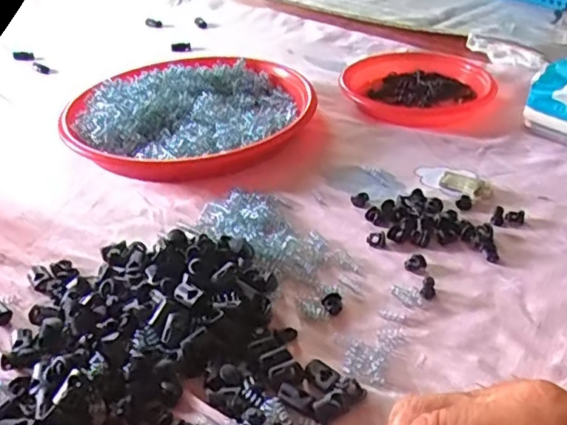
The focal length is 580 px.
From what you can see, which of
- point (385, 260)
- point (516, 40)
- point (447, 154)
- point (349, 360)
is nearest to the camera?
point (349, 360)

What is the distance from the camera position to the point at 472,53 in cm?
79.9

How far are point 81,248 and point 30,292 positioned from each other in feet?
0.18

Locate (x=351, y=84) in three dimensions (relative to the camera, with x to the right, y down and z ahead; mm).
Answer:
(84, -158, 713)

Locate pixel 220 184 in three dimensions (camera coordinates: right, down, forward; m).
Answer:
(-0.056, -0.025, 0.513)

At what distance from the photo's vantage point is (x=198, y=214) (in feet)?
1.56

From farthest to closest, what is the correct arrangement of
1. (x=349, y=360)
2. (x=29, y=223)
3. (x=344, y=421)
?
(x=29, y=223)
(x=349, y=360)
(x=344, y=421)

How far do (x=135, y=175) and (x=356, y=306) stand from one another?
251 mm

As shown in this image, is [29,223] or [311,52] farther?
[311,52]

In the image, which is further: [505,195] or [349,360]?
[505,195]

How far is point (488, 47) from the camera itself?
2.614 feet

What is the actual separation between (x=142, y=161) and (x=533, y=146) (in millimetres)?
378

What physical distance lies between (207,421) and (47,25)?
32.95 inches

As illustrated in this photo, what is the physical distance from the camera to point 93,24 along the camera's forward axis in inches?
37.59

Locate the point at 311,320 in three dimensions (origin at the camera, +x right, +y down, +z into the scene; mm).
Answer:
(18, 69, 372)

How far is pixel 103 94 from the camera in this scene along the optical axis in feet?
2.03

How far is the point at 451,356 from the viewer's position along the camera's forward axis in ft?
1.13

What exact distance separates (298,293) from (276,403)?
0.09m

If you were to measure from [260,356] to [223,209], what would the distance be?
0.16 m

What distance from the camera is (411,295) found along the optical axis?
38.4 cm

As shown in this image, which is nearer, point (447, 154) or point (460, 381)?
point (460, 381)

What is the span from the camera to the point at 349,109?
64.5 centimetres

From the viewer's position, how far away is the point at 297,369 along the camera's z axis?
0.33 metres
